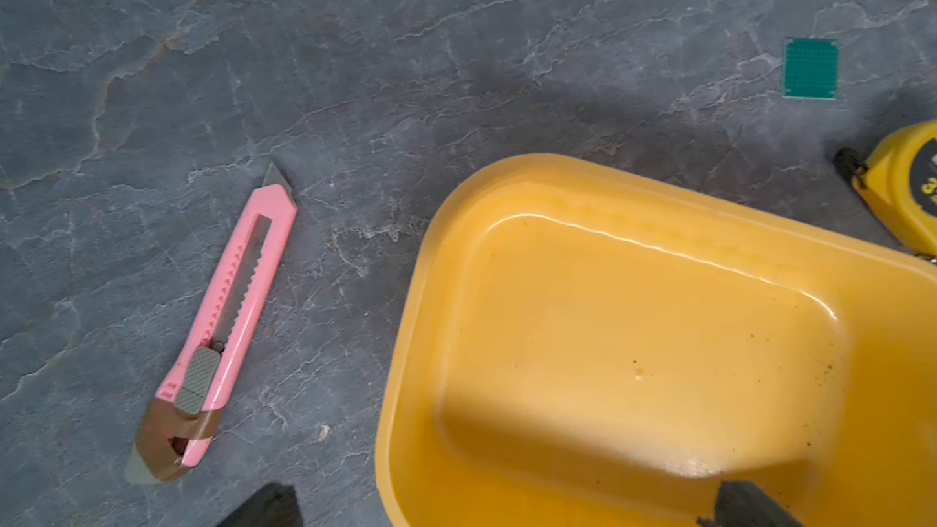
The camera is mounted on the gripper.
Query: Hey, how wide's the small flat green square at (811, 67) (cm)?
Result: about 3.1 centimetres
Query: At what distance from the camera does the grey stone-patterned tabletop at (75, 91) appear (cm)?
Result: about 22.4 centimetres
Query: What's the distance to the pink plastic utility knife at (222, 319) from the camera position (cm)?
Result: about 22.2 centimetres
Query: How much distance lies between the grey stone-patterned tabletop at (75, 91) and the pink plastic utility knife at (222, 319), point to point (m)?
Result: about 0.135 metres
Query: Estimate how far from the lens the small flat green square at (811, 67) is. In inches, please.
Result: about 9.3 inches
